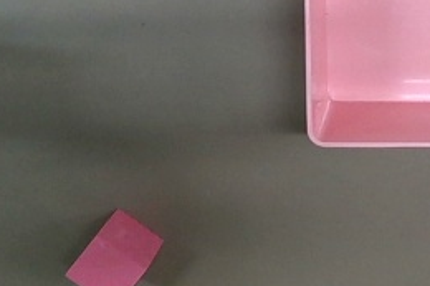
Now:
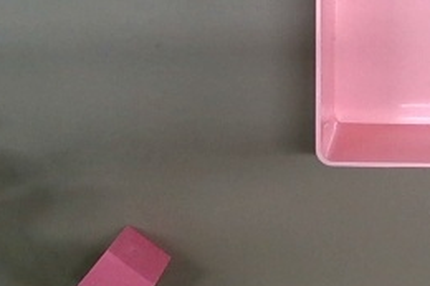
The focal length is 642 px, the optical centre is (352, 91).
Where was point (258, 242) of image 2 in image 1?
[252, 224]
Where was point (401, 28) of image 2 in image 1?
[395, 2]
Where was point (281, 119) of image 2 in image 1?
[273, 99]
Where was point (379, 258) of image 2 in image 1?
[376, 239]
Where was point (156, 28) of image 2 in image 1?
[140, 6]
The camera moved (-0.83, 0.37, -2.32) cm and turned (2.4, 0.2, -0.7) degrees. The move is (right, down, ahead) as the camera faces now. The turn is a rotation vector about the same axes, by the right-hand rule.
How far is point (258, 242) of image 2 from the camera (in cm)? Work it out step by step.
Match in image 1: (252, 224)
Lens distortion: small
Corrected for the turn = (252, 224) rotated by (-2.4, -0.2, 0.7) degrees = (247, 251)
Shift in x = 247 - 258 = -11 px
Pixels from centre = 247 - 352 = -105 px
Depth = (focal length · move right - pixels from centre · move ahead) / shift = (642 · (-0.83) - (-105) · (-2.32)) / (-11) = (-532.86 - 243.6) / (-11) = -776.46 / (-11) = 70.6 cm
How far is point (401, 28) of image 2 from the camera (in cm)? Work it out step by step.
Match in image 1: (395, 2)
Lens distortion: small
Corrected for the turn = (395, 2) rotated by (-2.4, -0.2, 0.7) degrees = (393, 30)
Shift in x = 393 - 401 = -8 px, too small to triangulate
Depth ≈ 63.3 cm
